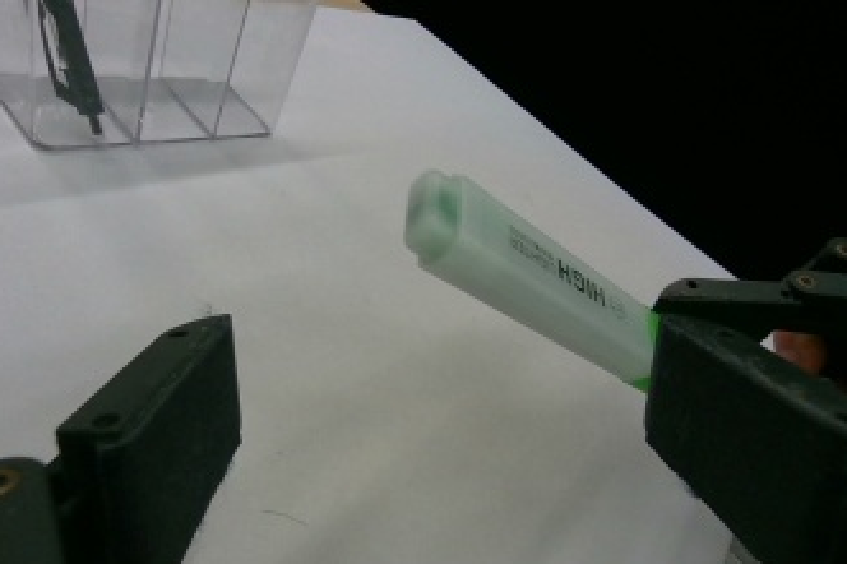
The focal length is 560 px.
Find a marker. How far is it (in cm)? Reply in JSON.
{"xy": [480, 248], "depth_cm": 12.7}
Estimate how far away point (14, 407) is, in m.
0.159
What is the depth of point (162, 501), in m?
0.072
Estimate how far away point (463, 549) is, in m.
0.191
